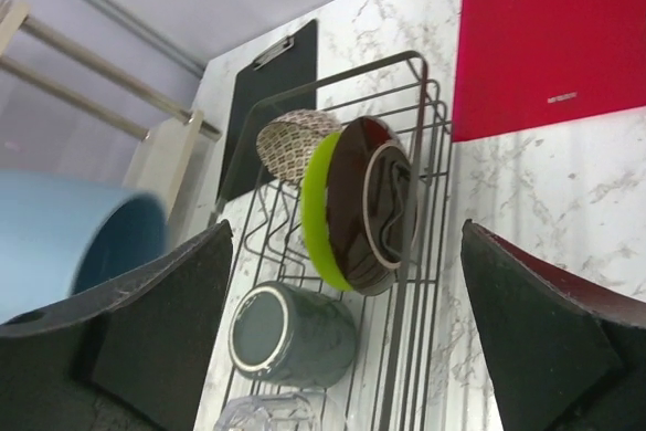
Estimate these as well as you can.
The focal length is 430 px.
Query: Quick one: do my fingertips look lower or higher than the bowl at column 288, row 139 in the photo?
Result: In the photo, the fingertips appear lower than the bowl at column 288, row 139.
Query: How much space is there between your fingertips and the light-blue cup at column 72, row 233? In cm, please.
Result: About 10.8 cm from the light-blue cup at column 72, row 233.
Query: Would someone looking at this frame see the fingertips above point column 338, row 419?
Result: Yes.
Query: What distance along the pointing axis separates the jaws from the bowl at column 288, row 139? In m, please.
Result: Roughly 0.272 m.
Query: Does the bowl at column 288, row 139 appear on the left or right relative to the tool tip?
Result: I'd say left.
